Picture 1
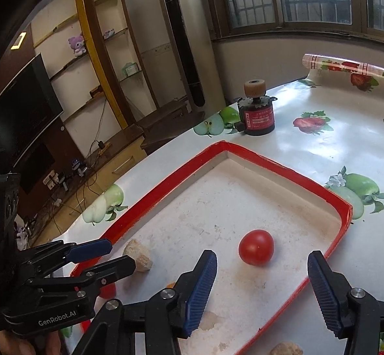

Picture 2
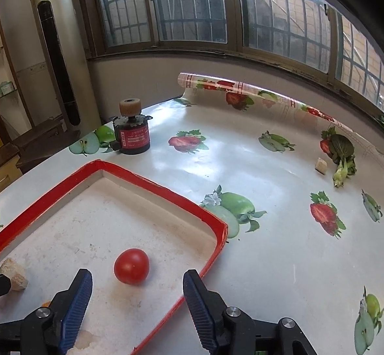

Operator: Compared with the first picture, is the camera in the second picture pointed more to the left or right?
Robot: Right
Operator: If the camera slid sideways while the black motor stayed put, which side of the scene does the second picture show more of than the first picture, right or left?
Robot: Right
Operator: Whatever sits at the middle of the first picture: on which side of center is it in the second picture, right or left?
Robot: Left
